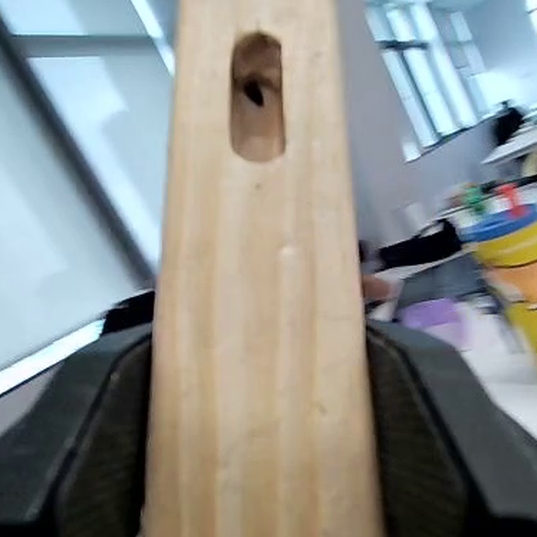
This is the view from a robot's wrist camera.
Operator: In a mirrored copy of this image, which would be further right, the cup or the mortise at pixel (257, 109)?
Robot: the mortise
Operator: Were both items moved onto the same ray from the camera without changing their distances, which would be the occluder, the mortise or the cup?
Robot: the mortise
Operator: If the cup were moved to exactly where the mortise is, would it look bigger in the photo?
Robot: yes
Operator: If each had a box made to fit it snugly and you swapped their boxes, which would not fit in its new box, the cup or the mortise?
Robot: the cup
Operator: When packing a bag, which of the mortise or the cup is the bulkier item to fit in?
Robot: the cup
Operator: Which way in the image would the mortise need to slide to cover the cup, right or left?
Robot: right
